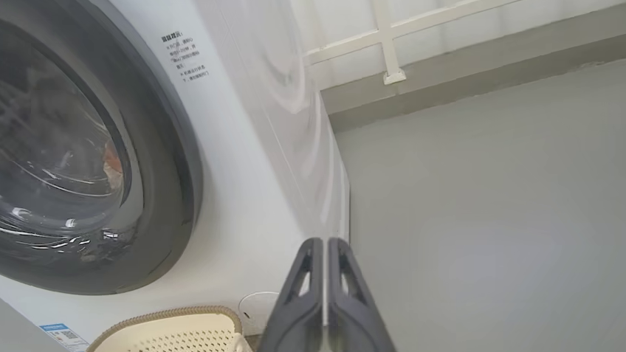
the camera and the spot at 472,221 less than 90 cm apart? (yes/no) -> yes
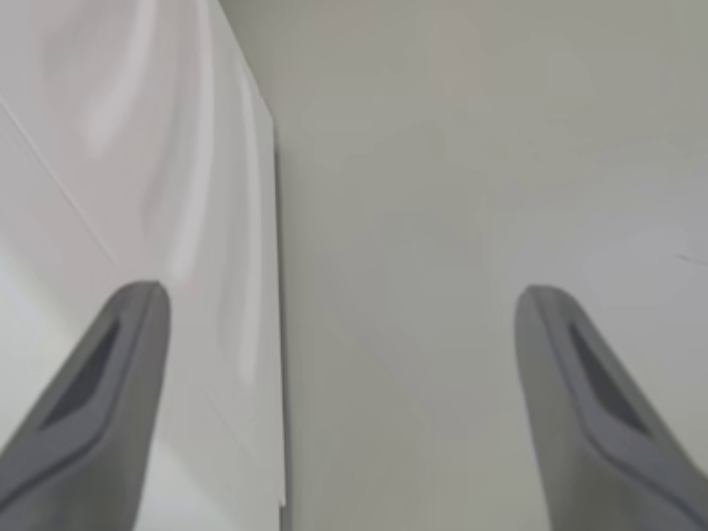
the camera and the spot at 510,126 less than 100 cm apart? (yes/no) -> yes
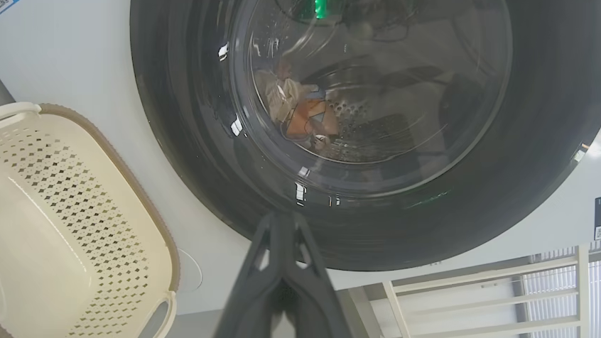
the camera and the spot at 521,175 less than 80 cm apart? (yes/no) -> yes
